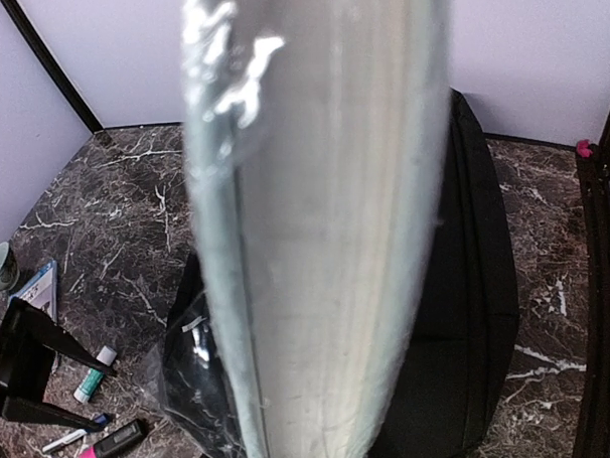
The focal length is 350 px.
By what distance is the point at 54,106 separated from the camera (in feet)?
2.477

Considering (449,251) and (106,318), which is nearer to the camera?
(449,251)

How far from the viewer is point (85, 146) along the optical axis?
2.653 ft

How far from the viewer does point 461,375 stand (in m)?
0.231

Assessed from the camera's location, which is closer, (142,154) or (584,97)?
(584,97)

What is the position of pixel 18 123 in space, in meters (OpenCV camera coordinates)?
(-0.761, -0.280, 0.667)

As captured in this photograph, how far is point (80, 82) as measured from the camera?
2.422 ft

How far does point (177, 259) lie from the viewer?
445 mm

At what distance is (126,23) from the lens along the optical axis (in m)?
0.525

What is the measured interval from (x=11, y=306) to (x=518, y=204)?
51.6 cm

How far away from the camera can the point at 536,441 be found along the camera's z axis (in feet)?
0.683

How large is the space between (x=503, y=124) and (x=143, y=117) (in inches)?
30.29

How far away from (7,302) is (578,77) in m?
1.031

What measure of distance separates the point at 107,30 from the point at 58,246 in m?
0.453

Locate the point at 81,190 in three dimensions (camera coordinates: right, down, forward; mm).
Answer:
(-500, -85, 657)

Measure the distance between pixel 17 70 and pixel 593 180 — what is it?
1231 mm

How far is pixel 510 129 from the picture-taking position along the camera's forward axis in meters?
0.432

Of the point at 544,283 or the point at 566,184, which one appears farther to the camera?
the point at 566,184

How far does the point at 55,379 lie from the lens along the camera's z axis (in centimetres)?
37.1

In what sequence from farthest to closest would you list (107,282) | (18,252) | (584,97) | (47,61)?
(47,61) > (18,252) > (107,282) > (584,97)

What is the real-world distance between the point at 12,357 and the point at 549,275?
0.484 metres

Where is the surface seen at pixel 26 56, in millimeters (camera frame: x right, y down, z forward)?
(-748, -463, 635)

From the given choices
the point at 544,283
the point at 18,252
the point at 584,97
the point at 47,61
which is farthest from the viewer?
the point at 47,61
